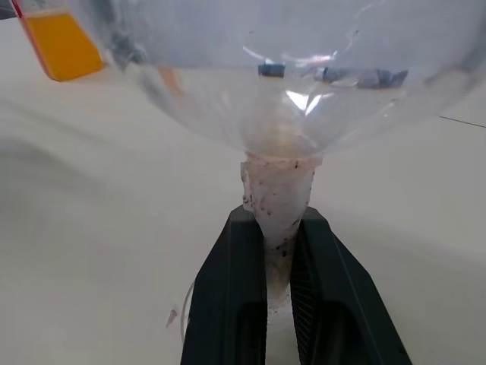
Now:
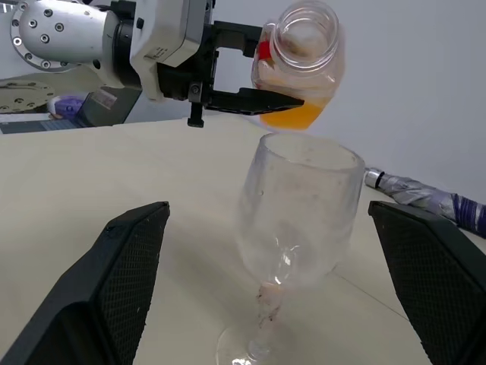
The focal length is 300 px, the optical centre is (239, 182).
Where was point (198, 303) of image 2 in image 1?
[141, 115]
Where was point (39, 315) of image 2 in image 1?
on the gripper
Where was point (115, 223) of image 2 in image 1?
on the gripper
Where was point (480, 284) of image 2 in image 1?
on the gripper
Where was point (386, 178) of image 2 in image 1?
out of view
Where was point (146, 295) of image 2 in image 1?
on the gripper
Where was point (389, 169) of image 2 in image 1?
out of view
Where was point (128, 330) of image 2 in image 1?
on the gripper
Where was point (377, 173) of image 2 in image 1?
out of view
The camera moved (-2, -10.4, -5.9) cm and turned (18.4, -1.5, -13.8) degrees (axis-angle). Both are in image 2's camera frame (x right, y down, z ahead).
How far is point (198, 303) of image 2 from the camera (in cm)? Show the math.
Match in image 1: (141, 115)
Lens distortion: small
Corrected for the turn = (141, 115) rotated by (-18.4, 1.5, 13.8) degrees = (159, 192)
Disparity in y = 192 - 303 = -111 px
Pixels from centre = 192 - 182 = 10 px
Depth = (focal length * move down - pixels from centre * move ahead) / disparity = (300 * (-10.4) - 10 * (-5.9)) / (-111) = (-3120 - (-59)) / (-111) = -3061 / (-111) = 27.6 cm
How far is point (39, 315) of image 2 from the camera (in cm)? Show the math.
Match in image 1: it moves with the camera, so can't triangulate
Depth: about 5.4 cm
